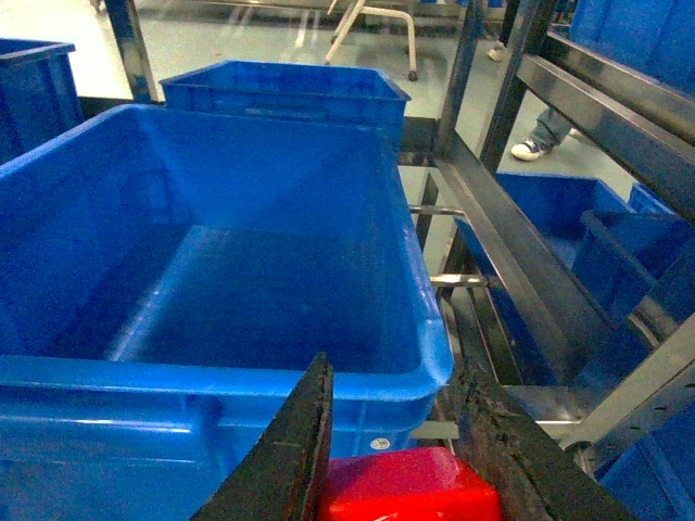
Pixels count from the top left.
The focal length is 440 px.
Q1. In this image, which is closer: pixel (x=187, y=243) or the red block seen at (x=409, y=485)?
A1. The red block seen at (x=409, y=485).

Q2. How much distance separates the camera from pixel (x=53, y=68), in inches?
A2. 32.7 in.

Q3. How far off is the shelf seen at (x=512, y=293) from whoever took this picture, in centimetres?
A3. 57.5 cm.

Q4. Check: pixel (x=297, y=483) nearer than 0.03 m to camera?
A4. No.

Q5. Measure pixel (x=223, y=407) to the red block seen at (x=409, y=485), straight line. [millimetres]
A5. 132 mm.

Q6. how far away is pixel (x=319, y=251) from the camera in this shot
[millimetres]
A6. 599 mm.

